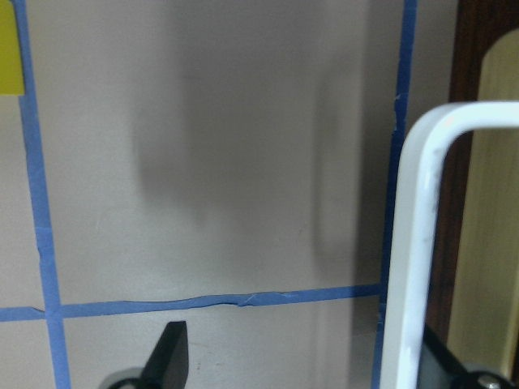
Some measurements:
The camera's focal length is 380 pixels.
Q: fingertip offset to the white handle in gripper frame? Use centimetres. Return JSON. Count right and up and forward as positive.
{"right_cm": 5.2, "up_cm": 8.0, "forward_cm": -0.7}
